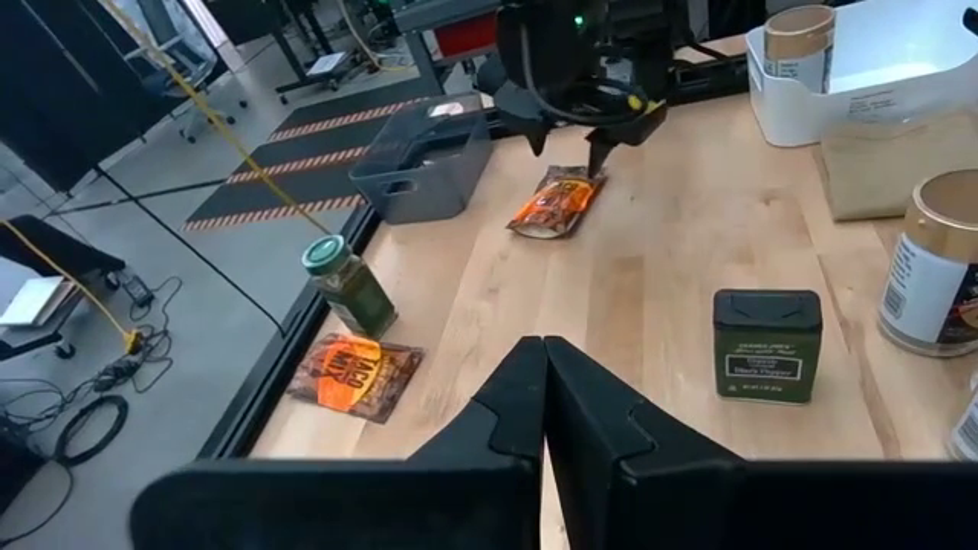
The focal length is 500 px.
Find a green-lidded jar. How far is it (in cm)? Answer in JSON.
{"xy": [361, 304], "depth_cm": 48.4}
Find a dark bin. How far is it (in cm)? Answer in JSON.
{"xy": [416, 174], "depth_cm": 59.7}
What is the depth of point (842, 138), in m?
0.471
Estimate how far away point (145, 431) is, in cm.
188.9
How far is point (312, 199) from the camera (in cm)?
288.0
